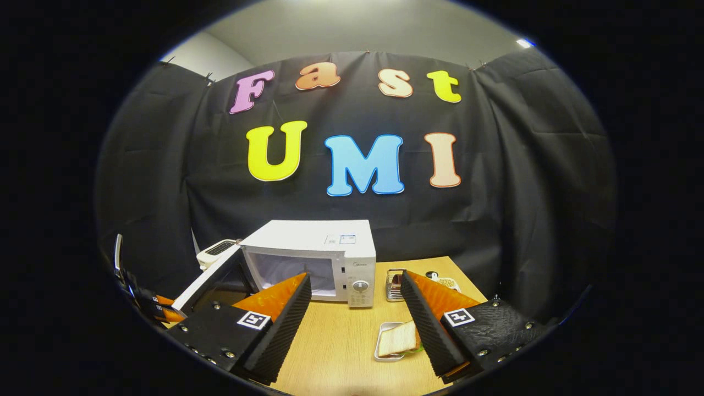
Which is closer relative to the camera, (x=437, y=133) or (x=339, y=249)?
(x=339, y=249)

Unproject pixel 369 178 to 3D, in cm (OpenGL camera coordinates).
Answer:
(6.6, 11.2, -74.4)

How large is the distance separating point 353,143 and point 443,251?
0.739m

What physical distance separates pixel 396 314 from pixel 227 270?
1.634ft

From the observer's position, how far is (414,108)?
695 millimetres

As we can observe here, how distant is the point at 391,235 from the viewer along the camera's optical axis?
0.773 meters

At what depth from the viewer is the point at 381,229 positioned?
771mm

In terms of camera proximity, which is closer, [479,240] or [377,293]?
[377,293]

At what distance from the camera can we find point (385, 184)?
0.749 meters

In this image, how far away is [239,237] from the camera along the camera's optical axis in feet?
2.473

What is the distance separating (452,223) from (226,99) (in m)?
1.436

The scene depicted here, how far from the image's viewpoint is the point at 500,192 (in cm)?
66.5

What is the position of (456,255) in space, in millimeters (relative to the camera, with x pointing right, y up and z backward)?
(549, -326, -779)

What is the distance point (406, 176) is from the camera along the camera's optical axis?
0.744 meters

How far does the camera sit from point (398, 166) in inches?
29.08

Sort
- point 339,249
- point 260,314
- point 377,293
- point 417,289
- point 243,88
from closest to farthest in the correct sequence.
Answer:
point 260,314 < point 417,289 < point 339,249 < point 377,293 < point 243,88

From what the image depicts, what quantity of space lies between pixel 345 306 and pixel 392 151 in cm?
71.2

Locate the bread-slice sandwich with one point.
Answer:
(397, 339)
